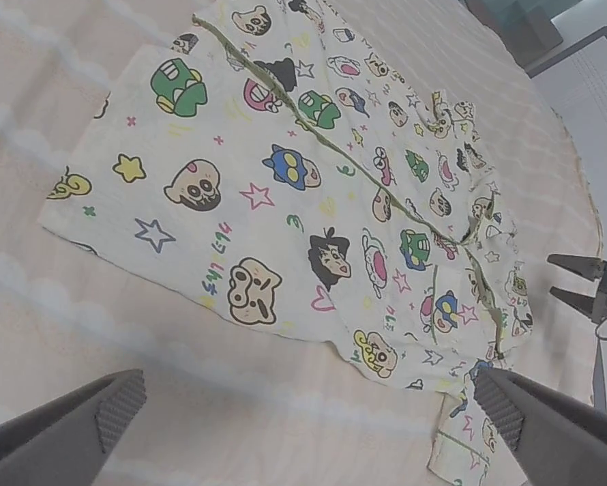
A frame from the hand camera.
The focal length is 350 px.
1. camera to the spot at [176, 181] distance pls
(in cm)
24.3 centimeters
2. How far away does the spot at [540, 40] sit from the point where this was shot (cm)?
118.3 centimeters
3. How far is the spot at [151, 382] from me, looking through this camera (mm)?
200 millimeters
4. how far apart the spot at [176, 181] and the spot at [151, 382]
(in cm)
13.6 centimeters
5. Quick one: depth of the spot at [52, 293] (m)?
0.178 meters
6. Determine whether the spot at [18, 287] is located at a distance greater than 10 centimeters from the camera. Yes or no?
Yes
